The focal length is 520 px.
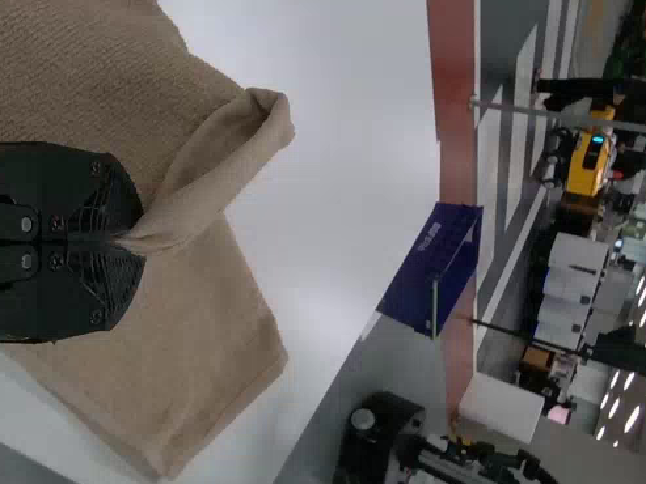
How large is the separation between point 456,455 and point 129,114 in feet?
10.384

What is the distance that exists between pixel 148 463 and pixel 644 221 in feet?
34.028

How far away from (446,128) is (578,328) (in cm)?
668.9

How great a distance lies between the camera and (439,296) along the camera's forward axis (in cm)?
231.2

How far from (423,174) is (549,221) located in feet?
29.054

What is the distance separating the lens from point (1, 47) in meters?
0.231

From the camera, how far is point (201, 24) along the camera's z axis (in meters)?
0.337

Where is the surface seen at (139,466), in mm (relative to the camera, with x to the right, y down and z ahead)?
(-145, 178, 405)

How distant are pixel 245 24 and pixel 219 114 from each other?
0.086 m

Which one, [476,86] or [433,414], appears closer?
[476,86]

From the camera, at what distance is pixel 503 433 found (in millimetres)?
6067

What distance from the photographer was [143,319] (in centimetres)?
35.7

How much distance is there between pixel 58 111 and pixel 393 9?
1.306ft

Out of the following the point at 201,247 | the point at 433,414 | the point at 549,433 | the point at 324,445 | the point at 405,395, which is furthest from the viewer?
the point at 549,433

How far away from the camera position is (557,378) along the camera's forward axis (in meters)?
10.085

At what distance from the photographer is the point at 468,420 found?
627.8 cm

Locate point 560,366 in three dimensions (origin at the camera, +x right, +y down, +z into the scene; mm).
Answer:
(4639, 2450, 10055)

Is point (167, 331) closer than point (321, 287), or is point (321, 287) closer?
point (167, 331)

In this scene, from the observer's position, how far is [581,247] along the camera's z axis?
7.965 metres

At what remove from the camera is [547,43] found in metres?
5.039

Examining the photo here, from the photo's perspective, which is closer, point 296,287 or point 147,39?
point 147,39

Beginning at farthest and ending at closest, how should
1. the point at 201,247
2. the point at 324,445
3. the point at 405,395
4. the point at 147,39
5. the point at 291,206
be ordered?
the point at 405,395, the point at 324,445, the point at 291,206, the point at 201,247, the point at 147,39

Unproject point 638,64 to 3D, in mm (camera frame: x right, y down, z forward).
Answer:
(5755, -3241, 9325)
